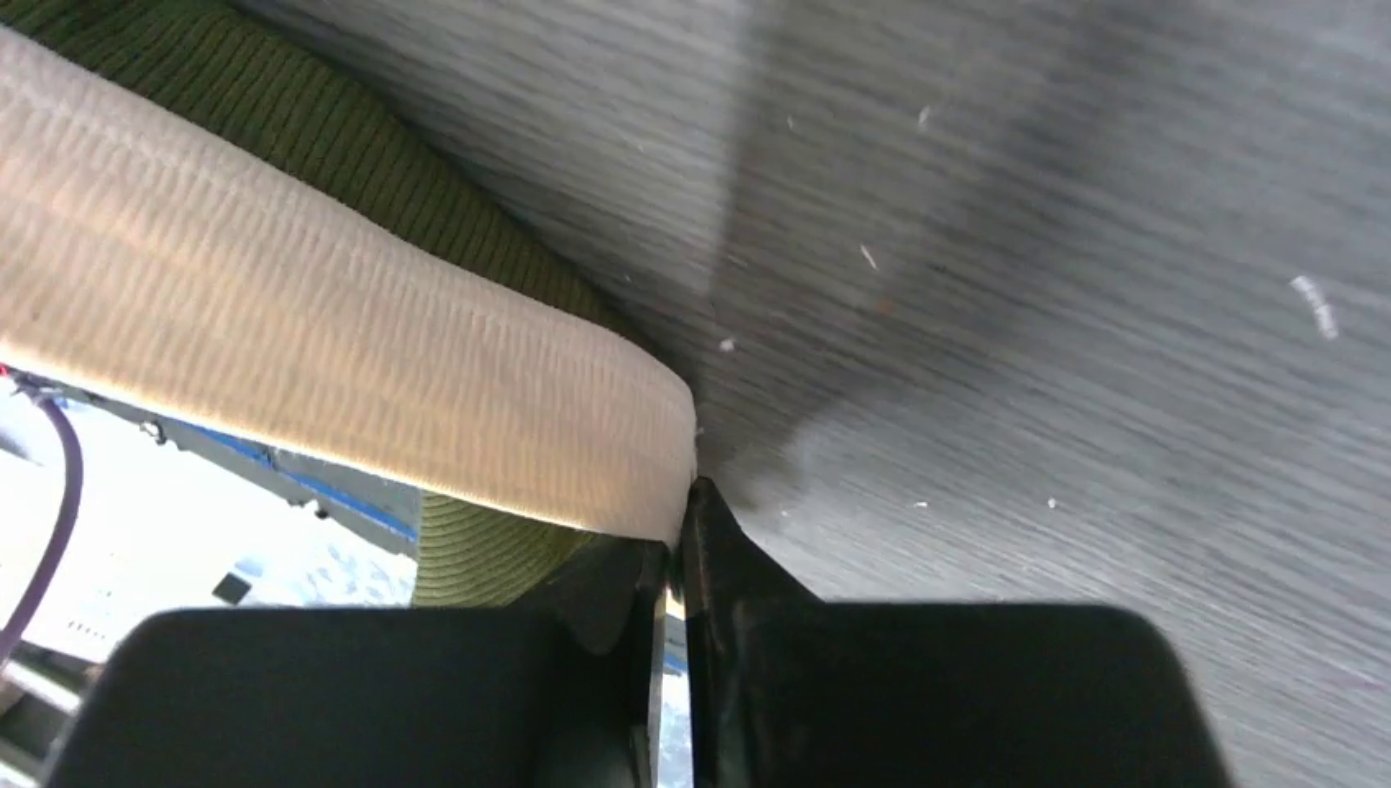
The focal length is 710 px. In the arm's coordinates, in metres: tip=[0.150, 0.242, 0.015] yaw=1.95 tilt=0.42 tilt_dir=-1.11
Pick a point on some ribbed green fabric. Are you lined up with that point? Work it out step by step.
Ribbed green fabric: at (181, 50)
Going straight down, the gripper lands at: (690, 454)
Gap right in the image ≈ -0.069 m
Gap up in the image ≈ 0.083 m
Image right, in the arm's axes = (cos(yaw), sin(yaw)) = (cos(1.95), sin(1.95)) = (-0.370, 0.929)
Image up, in the arm's axes = (-sin(yaw), cos(yaw)) = (-0.929, -0.370)
Move = gap right × image right + gap up × image up = -0.069 × (-0.370, 0.929) + 0.083 × (-0.929, -0.370) = (-0.052, -0.095) m
Goal = tip + move = (0.150, 0.242) + (-0.052, -0.095) = (0.098, 0.147) m
Distance to move = √((-0.052)² + (-0.095)²) = 0.108 m
Lined up (within 0.02 m)? 0.108 ≥ 0.02, so no
